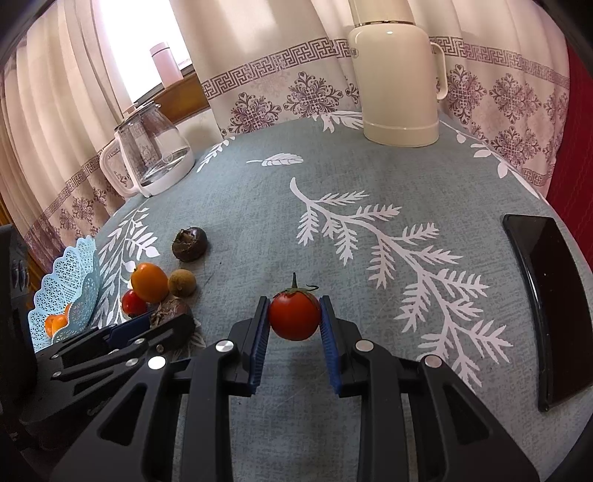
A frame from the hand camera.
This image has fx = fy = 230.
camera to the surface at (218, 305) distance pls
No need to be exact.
about 17cm
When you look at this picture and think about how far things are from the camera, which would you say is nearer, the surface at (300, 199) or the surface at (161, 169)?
the surface at (300, 199)
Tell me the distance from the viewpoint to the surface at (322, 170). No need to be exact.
about 26cm
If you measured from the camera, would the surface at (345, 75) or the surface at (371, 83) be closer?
the surface at (371, 83)
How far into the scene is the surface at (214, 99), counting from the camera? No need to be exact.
about 44cm
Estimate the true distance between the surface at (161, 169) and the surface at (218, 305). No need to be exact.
about 39cm
